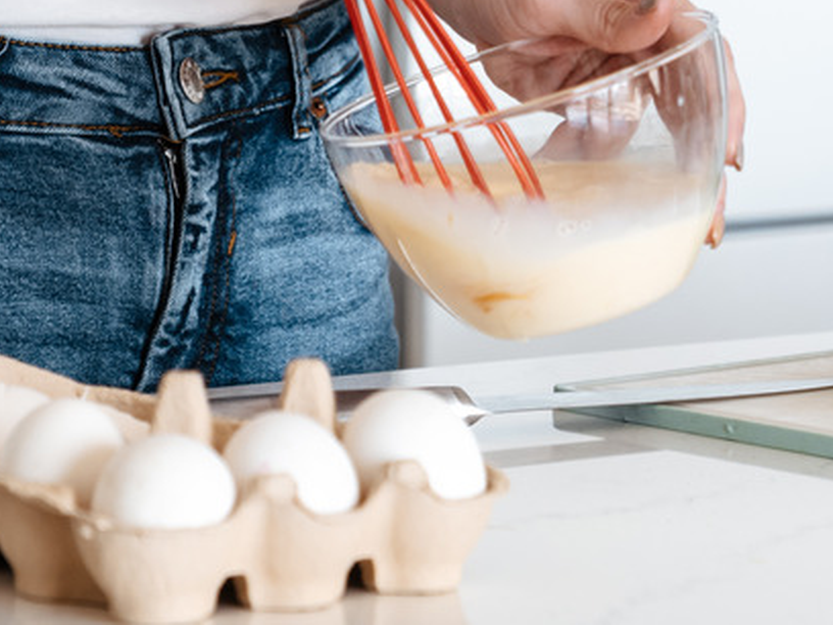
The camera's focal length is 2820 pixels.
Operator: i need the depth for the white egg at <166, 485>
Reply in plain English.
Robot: Seen from the camera, the white egg at <166, 485> lies at a depth of 86.8 cm.
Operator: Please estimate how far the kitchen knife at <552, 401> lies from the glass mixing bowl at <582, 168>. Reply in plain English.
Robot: A string stretched from the kitchen knife at <552, 401> to the glass mixing bowl at <582, 168> would measure 20.6 cm.
